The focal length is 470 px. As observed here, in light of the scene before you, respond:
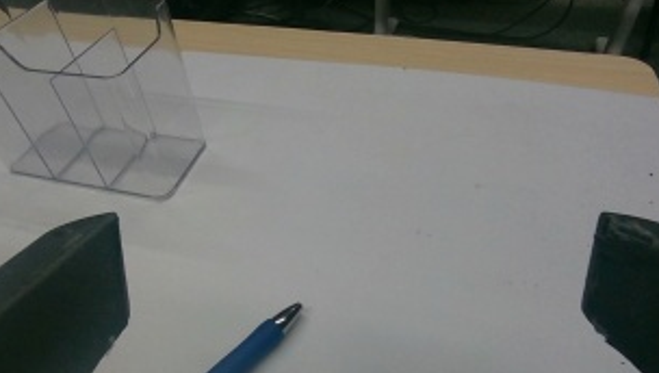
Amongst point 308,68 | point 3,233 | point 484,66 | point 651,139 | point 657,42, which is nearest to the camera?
point 3,233

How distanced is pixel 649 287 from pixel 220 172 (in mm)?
255

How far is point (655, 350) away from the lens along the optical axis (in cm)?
7.3

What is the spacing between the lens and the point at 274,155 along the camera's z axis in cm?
30.8

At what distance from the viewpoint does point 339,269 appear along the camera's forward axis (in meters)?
0.240

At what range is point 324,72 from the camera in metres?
0.378

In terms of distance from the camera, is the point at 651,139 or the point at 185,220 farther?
the point at 651,139

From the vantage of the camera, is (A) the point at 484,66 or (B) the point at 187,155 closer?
(B) the point at 187,155

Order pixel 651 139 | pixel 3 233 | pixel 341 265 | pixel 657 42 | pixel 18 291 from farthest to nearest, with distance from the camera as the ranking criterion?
pixel 657 42
pixel 651 139
pixel 3 233
pixel 341 265
pixel 18 291

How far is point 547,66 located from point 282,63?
0.735 ft

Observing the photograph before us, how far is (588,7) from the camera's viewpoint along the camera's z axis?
1.711 metres

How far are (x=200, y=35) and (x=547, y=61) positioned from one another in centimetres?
33.0

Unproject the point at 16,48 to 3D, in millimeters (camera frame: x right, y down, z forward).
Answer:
(-174, -77, 255)

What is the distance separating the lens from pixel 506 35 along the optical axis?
5.298 ft

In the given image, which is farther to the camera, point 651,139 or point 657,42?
point 657,42

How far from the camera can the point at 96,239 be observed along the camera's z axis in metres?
0.073

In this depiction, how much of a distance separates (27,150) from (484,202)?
0.276m

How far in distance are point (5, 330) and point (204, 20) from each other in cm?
175.9

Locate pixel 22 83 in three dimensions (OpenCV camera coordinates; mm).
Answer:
(-161, -54, 240)

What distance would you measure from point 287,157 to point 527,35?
154.4 centimetres

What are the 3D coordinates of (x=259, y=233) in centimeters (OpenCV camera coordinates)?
(-3.9, 2.6, 26.1)

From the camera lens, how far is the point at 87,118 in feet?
0.809

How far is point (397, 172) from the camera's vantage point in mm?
291
